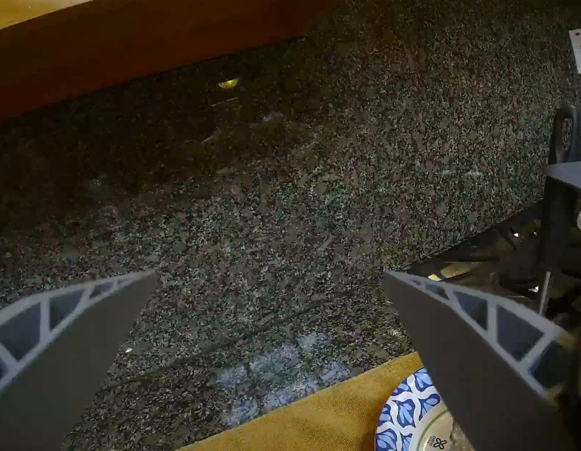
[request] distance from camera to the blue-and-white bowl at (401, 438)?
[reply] It's about 12.4in away.
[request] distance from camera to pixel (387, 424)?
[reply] It's about 12.5in away.
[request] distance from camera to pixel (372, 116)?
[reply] It's about 24.0in away.
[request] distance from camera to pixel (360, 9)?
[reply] It's about 22.3in away.
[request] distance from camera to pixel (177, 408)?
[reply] It's about 19.0in away.
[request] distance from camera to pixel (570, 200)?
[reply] It's about 8.9in away.
